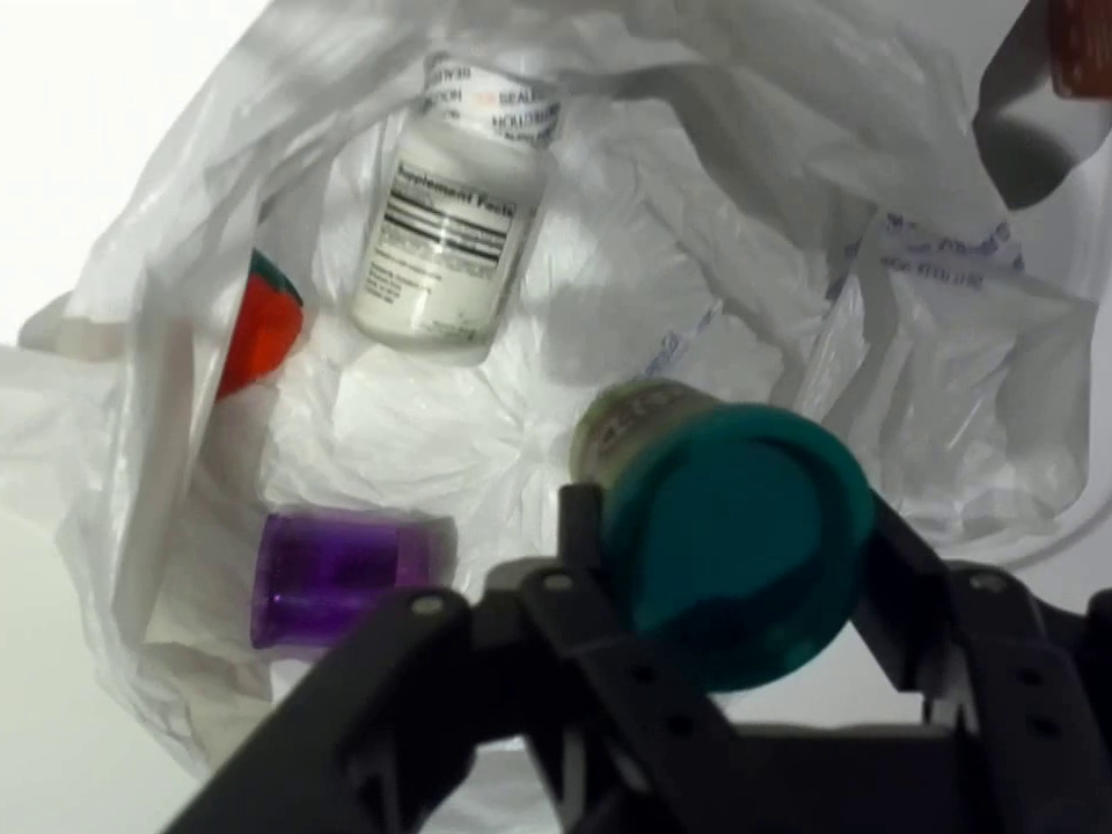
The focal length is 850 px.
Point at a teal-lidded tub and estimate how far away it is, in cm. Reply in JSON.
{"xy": [734, 533], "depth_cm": 15.2}
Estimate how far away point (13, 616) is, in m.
0.312
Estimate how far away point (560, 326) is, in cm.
30.1
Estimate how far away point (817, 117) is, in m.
0.285
